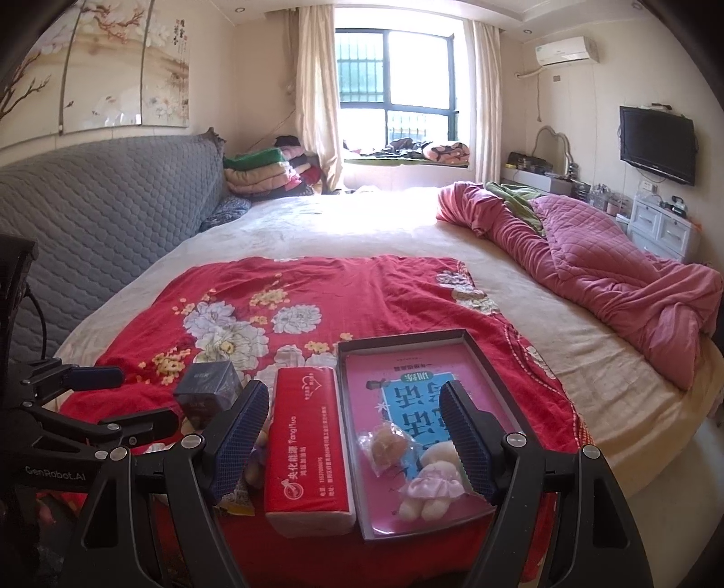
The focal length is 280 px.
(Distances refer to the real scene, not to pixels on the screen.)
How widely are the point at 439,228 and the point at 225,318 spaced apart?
890 mm

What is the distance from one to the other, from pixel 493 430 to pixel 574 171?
3151 mm

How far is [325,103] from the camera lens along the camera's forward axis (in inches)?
85.34

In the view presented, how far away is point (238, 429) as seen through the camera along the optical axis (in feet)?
0.278

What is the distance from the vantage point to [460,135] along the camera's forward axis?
298.5 centimetres

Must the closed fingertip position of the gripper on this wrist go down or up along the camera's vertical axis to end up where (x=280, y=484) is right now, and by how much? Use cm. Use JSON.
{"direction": "down", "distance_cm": 11.0}

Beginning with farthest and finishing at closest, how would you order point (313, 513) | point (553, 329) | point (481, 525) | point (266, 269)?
1. point (266, 269)
2. point (553, 329)
3. point (481, 525)
4. point (313, 513)

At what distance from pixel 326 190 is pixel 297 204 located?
110.2 centimetres

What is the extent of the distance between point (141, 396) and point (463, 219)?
1208mm

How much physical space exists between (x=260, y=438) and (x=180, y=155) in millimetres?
1582

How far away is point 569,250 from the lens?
0.623 metres

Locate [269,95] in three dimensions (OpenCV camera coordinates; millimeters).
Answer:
(-901, -2228, 2164)

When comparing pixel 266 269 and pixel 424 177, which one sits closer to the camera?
pixel 266 269

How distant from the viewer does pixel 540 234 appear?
2.709 ft

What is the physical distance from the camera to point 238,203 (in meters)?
1.592

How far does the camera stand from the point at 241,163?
5.664 feet

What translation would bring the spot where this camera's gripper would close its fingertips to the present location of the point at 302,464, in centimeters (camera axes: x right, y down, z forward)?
(-4.8, 9.8, 8.6)

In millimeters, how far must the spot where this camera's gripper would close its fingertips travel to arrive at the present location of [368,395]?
270

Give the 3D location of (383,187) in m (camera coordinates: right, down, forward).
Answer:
(0.288, -1.317, 2.802)

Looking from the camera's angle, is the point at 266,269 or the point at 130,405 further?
the point at 266,269

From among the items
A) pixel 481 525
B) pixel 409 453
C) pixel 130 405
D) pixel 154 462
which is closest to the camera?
pixel 154 462

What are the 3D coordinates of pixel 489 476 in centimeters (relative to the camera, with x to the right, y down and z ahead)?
(3.9, 4.9, 6.5)

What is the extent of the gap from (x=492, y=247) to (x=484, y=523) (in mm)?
914

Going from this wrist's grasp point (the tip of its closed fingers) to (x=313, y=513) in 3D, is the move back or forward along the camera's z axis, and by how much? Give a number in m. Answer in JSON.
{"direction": "forward", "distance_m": 0.047}

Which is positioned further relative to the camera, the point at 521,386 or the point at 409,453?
the point at 521,386

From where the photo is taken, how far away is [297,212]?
1.405 meters

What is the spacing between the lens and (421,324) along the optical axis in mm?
527
